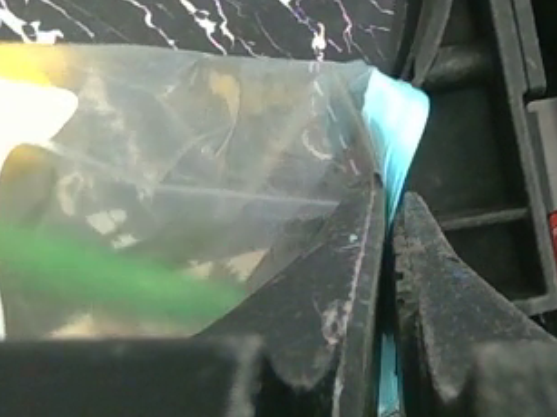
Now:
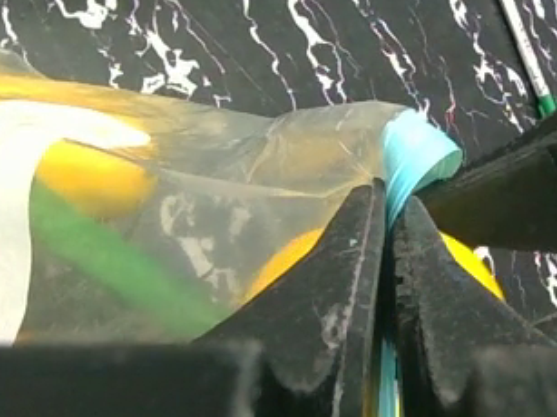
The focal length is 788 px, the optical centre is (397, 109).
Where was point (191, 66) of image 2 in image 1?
[54, 36]
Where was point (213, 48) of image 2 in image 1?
[75, 13]
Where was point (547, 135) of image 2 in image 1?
moved
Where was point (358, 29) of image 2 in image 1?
out of view
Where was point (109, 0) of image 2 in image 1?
out of view
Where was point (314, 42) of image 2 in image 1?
out of view
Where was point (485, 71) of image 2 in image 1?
out of view
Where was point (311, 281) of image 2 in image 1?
on the gripper
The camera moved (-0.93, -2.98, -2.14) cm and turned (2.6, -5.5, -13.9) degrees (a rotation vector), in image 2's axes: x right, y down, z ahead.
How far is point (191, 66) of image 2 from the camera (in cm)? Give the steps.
Same point in image 1: (54, 36)
Lens distortion: small
With the camera's turn undone = (54, 36) rotated by (-2.6, 5.5, 13.9) degrees = (163, 5)
Shift in y = 5 - 66 = -61 px
Pixels from centre = 5 - 109 = -104 px
Depth = (focal length * move down - pixels from centre * move ahead) / shift = (788 * (-2.98) - (-104) * (-2.14)) / (-61) = (-2348.24 - 222.56) / (-61) = -2570.8 / (-61) = 42.1 cm
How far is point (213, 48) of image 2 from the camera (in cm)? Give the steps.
Same point in image 1: (75, 13)
Lens distortion: small
With the camera's turn undone = (75, 13) rotated by (-2.6, 5.5, 13.9) degrees = (188, -11)
Shift in y = -11 - 48 = -59 px
Pixels from centre = -11 - 109 = -120 px
Depth = (focal length * move down - pixels from centre * move ahead) / shift = (788 * (-2.98) - (-120) * (-2.14)) / (-59) = (-2348.24 - 256.8) / (-59) = -2605.04 / (-59) = 44.2 cm
